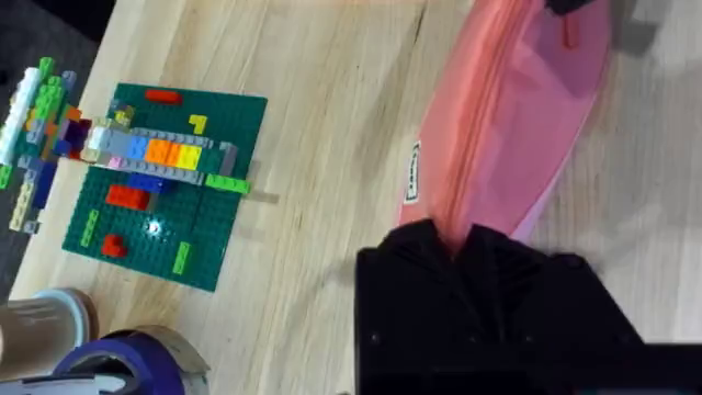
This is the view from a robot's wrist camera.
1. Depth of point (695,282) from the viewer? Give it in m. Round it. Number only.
0.23
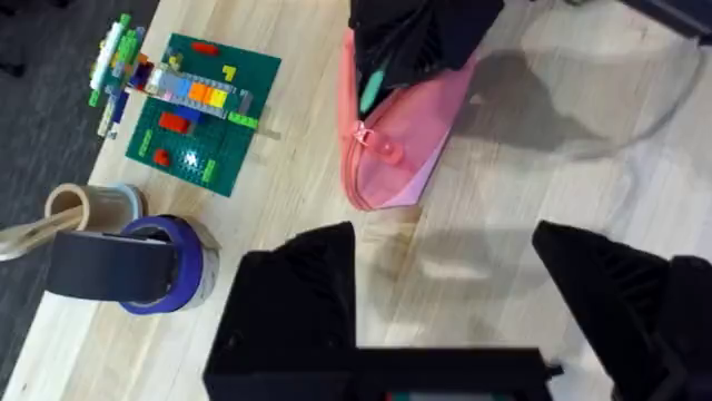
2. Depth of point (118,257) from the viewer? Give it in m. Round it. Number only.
0.33
